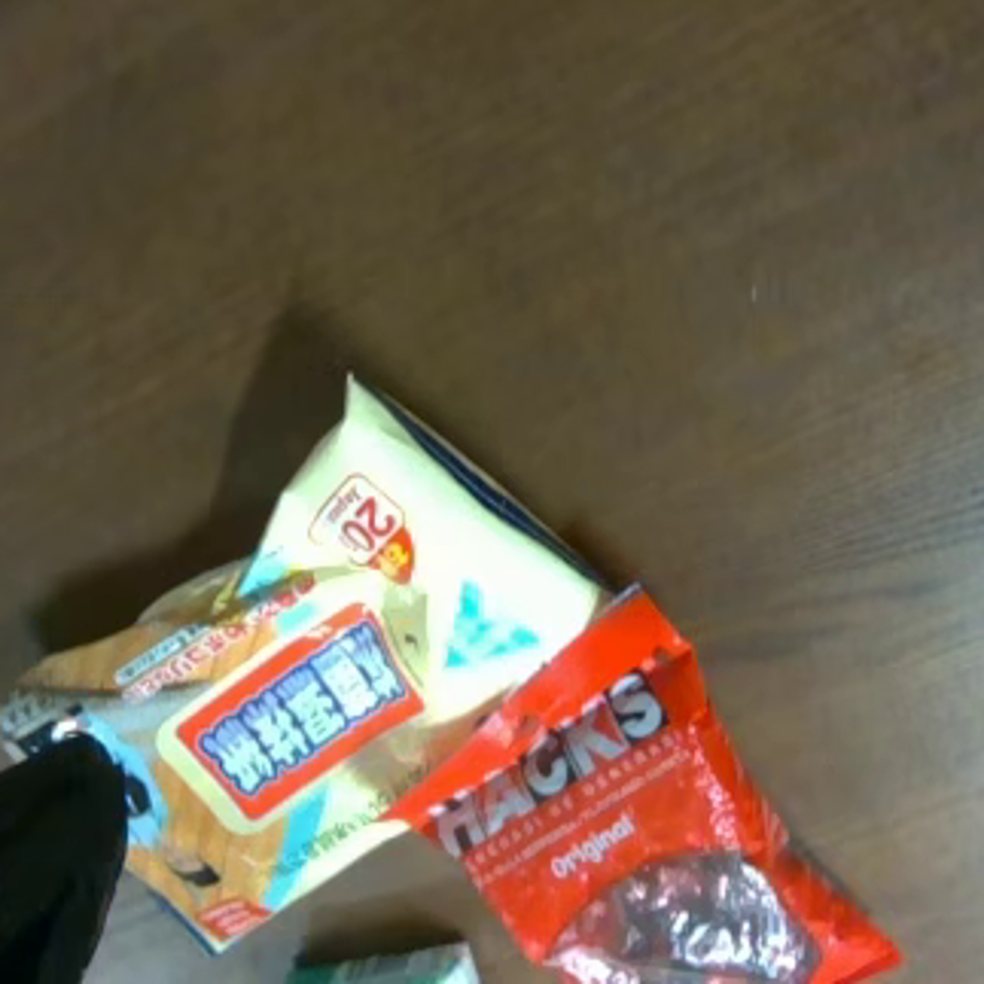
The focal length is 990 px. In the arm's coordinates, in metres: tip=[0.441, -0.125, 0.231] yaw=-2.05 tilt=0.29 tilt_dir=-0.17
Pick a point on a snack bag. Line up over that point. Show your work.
Snack bag: pixel (595, 811)
Going straight down, the gripper lands at: (658, 427)
Offset right in the image ≈ -0.016 m
Offset up in the image ≈ -0.119 m
Image right, in the arm's axes = (cos(yaw), sin(yaw)) = (cos(-2.05), sin(-2.05)) = (-0.461, -0.887)
Image up, in the arm's axes = (-sin(yaw), cos(yaw)) = (0.887, -0.461)
Move = offset right × image right + offset up × image up = -0.016 × (-0.461, -0.887) + (-0.119) × (0.887, -0.461) = (-0.098, 0.069) m
Target = tip + move = (0.441, -0.125) + (-0.098, 0.069) = (0.343, -0.056) m
Length of the move = √((-0.098)² + 0.069²) = 0.120 m
Lined up before the move (within 0.02 m)? 0.120 ≥ 0.02, so no
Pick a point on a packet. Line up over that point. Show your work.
Packet: pixel (306, 674)
Going straight down, the gripper lands at: (658, 427)
Offset right in the image ≈ -0.111 m
Offset up in the image ≈ -0.078 m
Image right, in the arm's axes = (cos(yaw), sin(yaw)) = (cos(-2.05), sin(-2.05)) = (-0.461, -0.887)
Image up, in the arm's axes = (-sin(yaw), cos(yaw)) = (0.887, -0.461)
Move = offset right × image right + offset up × image up = -0.111 × (-0.461, -0.887) + (-0.078) × (0.887, -0.461) = (-0.018, 0.134) m
Target = tip + move = (0.441, -0.125) + (-0.018, 0.134) = (0.423, 0.009) m
Length of the move = √((-0.018)² + 0.134²) = 0.135 m
Lined up before the move (within 0.02 m)? 0.135 ≥ 0.02, so no
